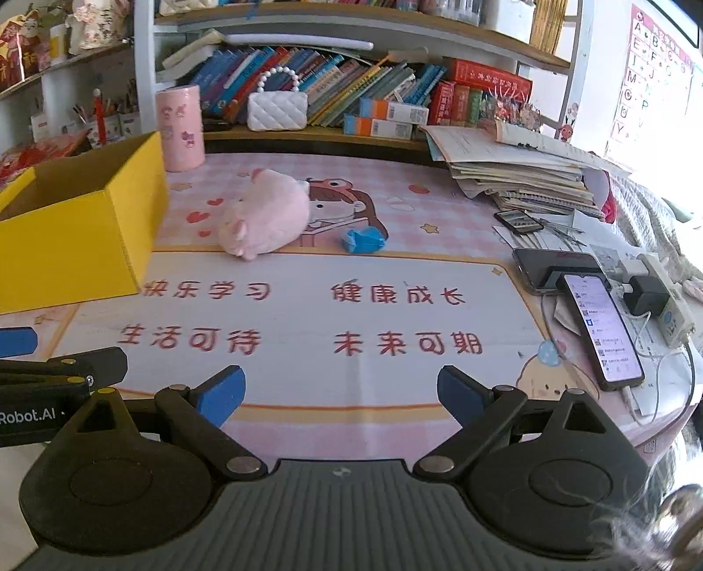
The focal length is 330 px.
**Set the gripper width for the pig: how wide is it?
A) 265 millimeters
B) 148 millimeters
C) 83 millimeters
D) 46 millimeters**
C)

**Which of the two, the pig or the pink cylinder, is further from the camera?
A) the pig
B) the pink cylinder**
B)

